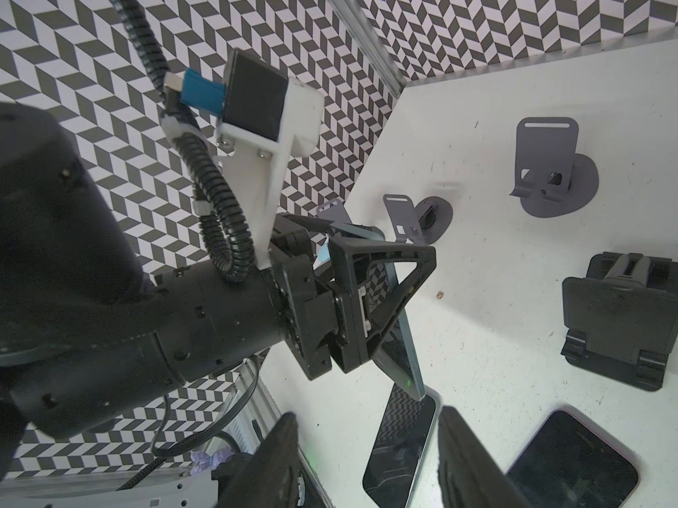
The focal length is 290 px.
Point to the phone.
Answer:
[400, 352]

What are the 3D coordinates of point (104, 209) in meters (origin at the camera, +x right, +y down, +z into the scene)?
(-0.085, -0.015, 0.111)

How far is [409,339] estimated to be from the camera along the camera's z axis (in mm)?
206

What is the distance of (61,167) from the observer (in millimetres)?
94

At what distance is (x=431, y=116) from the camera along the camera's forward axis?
0.563 meters

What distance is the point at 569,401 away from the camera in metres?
0.259

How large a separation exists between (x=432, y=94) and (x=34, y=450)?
3.180 feet

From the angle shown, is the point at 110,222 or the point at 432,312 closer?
the point at 110,222

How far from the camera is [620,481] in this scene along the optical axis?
0.687 ft

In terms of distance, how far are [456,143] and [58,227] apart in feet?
1.708

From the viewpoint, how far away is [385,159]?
2.003 feet

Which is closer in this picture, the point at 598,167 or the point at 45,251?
the point at 45,251

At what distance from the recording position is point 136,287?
0.129 meters

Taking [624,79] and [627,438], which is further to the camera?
[624,79]

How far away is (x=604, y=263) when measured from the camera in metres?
0.268

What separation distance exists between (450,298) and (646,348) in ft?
0.674

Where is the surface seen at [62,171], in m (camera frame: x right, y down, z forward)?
(-0.083, -0.023, 0.094)

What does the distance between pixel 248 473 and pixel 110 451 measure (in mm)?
760
